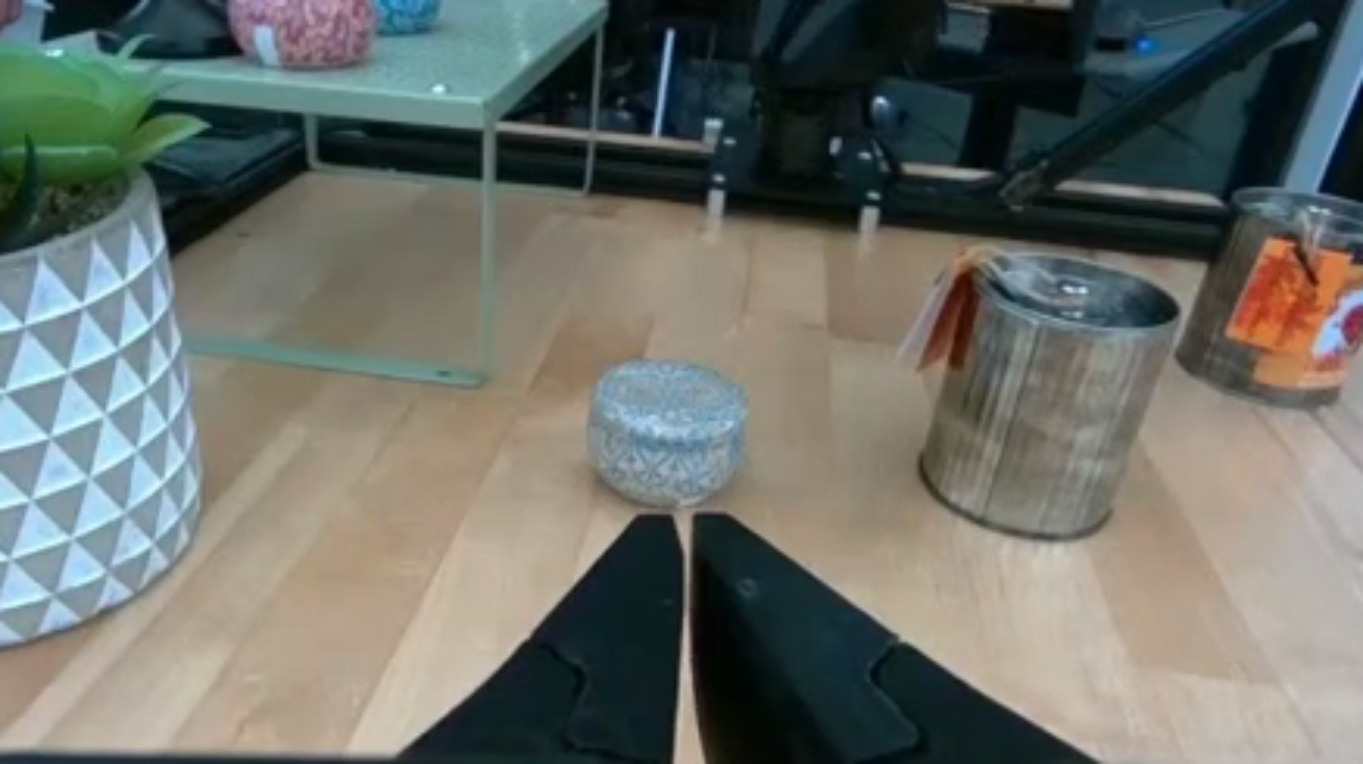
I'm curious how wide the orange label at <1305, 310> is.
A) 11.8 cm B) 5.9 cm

B

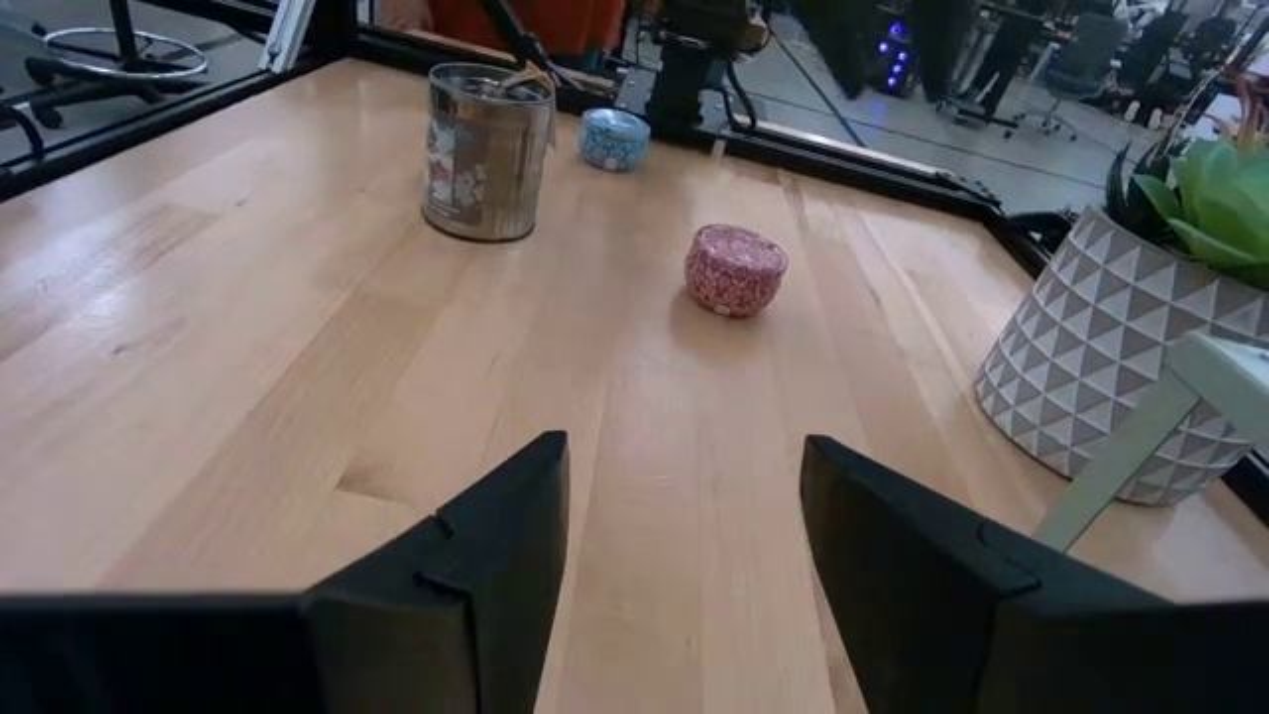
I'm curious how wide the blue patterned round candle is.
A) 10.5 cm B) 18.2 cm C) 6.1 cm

C

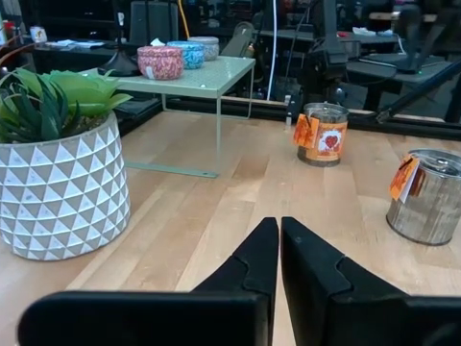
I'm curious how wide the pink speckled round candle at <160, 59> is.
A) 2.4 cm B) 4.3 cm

B

